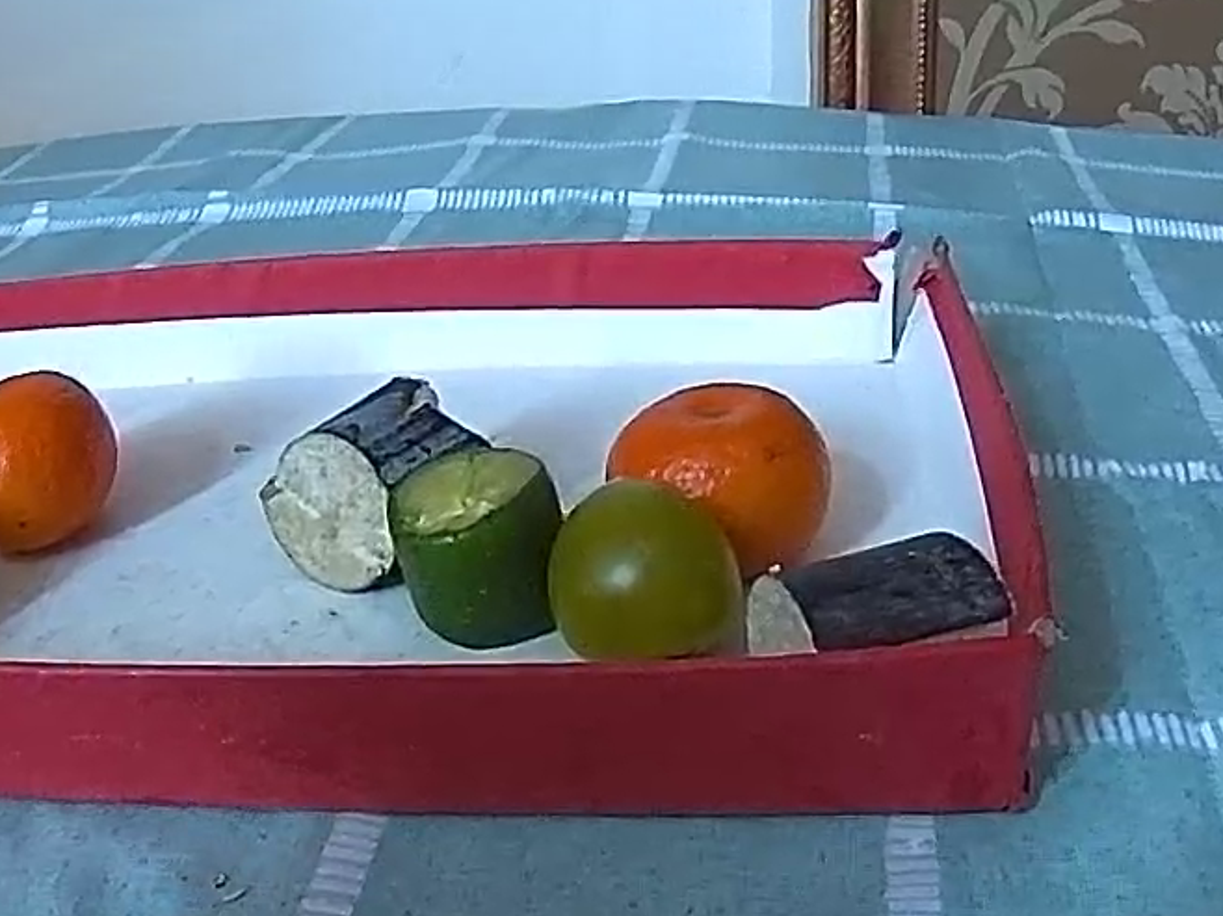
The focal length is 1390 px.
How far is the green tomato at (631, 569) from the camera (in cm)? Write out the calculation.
Actual size ≈ 3.3 cm
Edges: (549, 569), (736, 569)
Size in the image = 736 − 549 = 187 px
Distance from the camera = focal length × actual size / size in the image = 1390 × 3.3 / 187 = 24.5 cm
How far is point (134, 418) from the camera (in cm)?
34.8
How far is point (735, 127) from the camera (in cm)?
60.1
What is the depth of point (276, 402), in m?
0.352
